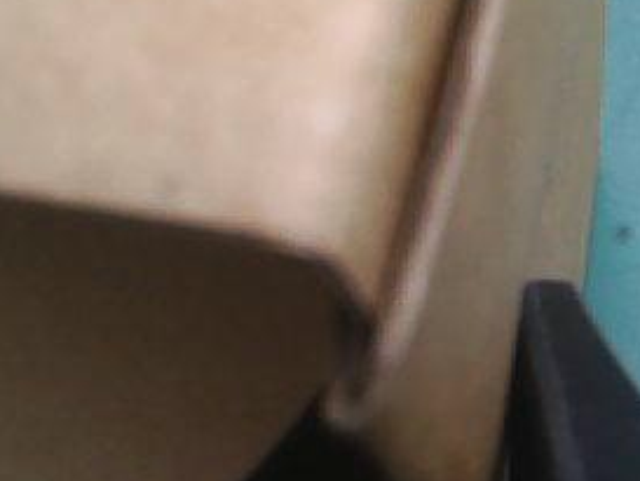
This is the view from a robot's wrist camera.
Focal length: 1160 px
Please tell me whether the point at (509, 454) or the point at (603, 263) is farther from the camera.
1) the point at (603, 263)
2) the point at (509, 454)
1
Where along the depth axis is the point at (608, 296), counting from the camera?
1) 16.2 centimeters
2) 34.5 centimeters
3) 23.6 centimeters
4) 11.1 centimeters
3
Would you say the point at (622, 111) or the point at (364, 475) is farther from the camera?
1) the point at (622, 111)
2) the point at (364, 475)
1
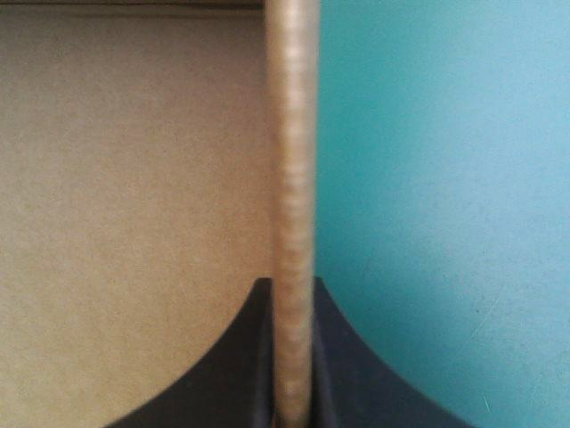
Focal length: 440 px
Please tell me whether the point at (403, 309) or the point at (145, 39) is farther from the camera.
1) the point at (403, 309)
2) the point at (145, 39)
1
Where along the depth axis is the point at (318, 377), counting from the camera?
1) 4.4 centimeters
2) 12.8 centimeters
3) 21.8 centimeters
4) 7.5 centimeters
4
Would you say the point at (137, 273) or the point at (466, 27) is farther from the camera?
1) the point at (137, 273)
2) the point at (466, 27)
2
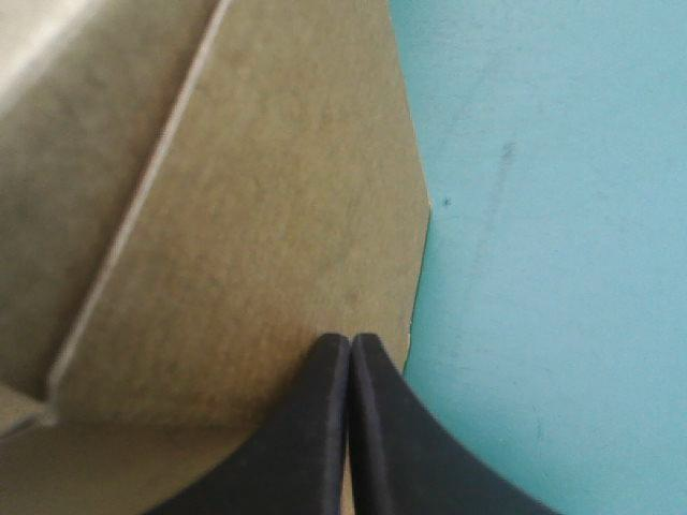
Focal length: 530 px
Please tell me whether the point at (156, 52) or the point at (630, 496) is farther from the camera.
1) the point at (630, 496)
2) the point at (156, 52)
1
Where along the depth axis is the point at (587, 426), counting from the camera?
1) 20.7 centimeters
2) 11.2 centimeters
1
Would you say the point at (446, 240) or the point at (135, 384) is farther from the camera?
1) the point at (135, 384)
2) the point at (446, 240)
2
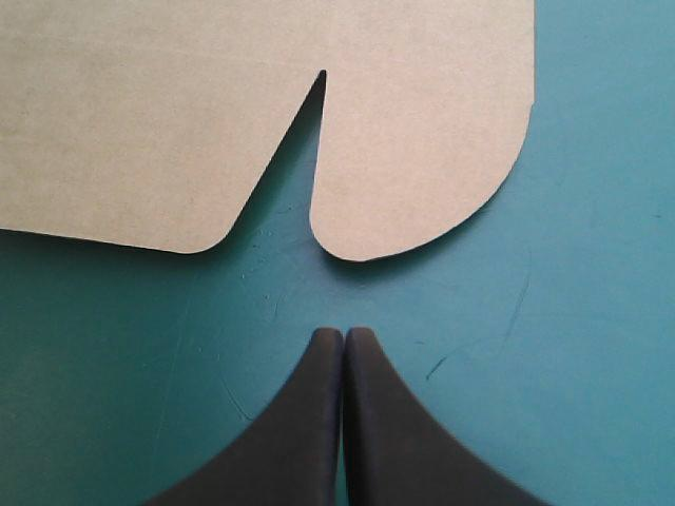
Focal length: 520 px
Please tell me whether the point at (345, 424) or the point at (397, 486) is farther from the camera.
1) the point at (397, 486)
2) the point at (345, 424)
2
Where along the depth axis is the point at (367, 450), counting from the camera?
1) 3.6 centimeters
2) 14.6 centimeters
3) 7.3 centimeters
3
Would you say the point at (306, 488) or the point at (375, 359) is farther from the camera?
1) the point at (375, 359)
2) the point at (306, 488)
1
